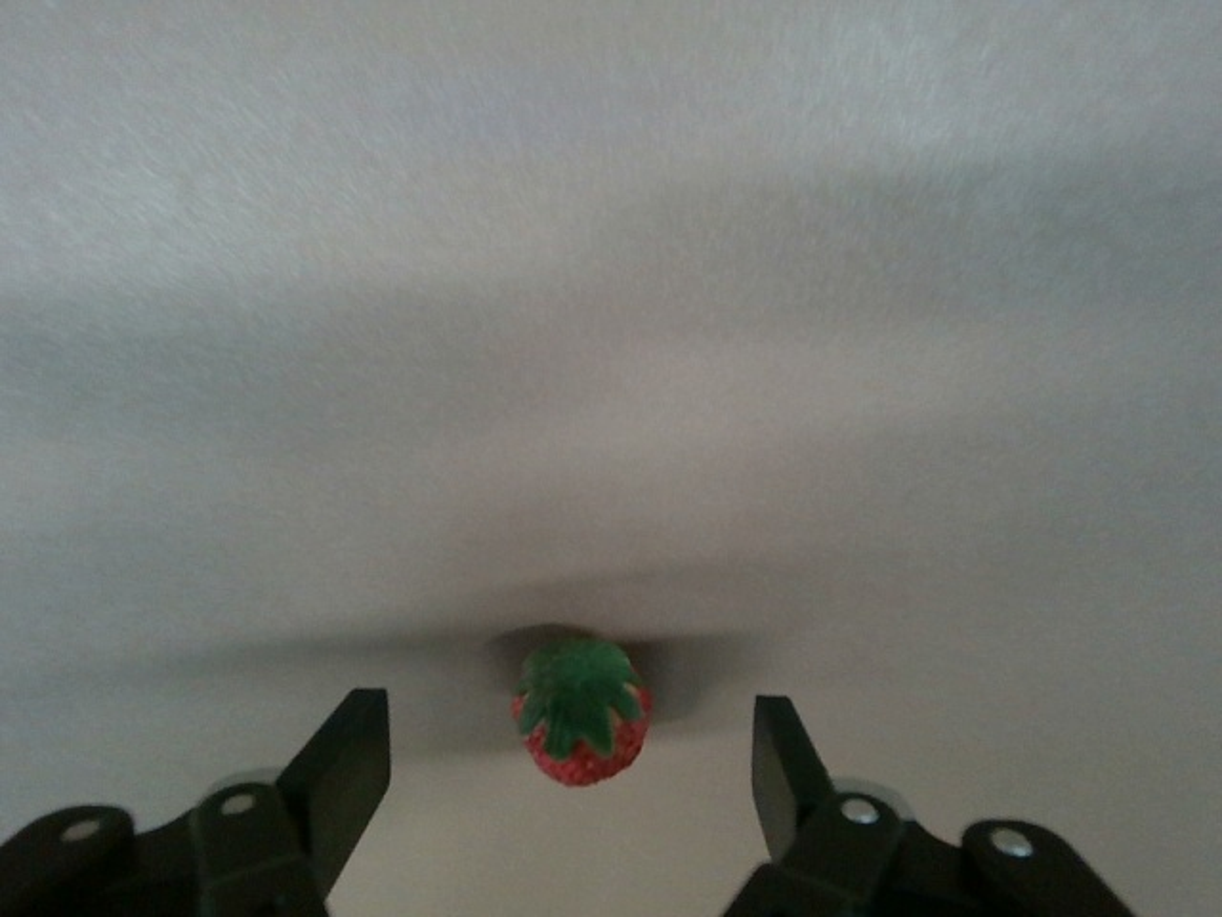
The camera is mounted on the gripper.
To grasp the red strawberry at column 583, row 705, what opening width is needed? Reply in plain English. Around 2.8cm, I'd say.
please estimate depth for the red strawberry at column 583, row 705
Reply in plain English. It's roughly 15.6cm from the lens.
